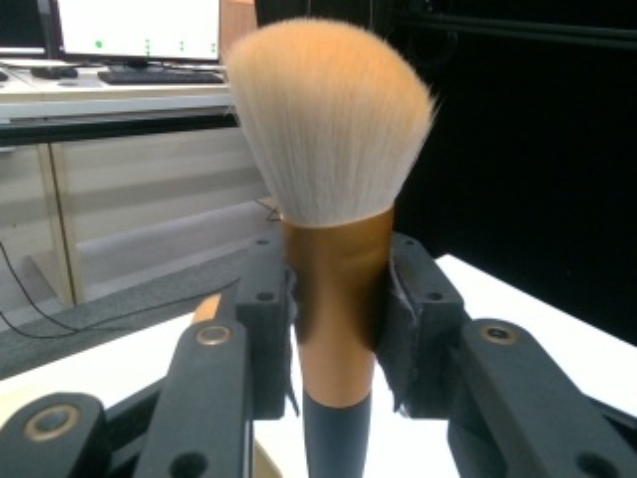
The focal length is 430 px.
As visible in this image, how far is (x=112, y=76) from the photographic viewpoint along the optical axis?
137.1cm

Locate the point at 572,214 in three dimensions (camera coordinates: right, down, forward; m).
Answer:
(0.603, -0.059, 1.066)

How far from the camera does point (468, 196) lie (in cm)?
128.1

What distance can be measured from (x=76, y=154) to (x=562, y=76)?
52.73 inches

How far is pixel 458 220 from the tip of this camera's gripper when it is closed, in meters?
1.276

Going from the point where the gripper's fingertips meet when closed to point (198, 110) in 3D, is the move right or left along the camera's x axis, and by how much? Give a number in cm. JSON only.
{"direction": "left", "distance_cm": 35.4}

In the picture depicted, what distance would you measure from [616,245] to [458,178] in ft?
1.438

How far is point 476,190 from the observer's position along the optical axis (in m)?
1.259

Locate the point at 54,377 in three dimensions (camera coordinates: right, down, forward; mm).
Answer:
(-260, 136, 407)

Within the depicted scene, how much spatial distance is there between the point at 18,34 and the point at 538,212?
161.4cm

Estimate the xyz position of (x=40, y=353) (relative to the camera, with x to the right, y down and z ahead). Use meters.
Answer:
(-0.841, 0.347, 1.249)

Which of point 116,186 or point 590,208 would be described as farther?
point 116,186

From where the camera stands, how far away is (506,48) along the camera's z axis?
1.153 m

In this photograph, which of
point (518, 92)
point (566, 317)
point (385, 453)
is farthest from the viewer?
point (518, 92)

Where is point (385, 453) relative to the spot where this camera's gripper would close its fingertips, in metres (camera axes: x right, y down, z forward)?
(0.053, 0.173, 0.254)

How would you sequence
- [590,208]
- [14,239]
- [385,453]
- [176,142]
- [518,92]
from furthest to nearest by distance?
[176,142]
[14,239]
[518,92]
[590,208]
[385,453]

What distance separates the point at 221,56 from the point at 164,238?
78.1cm

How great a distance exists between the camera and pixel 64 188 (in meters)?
1.282

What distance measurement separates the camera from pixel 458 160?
4.238ft

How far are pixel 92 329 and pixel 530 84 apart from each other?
146.9 centimetres

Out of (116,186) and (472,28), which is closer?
(472,28)

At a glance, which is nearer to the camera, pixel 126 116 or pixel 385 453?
pixel 385 453

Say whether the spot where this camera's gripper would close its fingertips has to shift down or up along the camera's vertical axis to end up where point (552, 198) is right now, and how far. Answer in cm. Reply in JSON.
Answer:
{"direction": "up", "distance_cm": 10.8}

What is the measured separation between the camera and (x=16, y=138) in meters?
0.811

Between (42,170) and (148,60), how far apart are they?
616 mm

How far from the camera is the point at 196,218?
1.788 m

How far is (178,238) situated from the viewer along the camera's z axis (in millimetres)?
1771
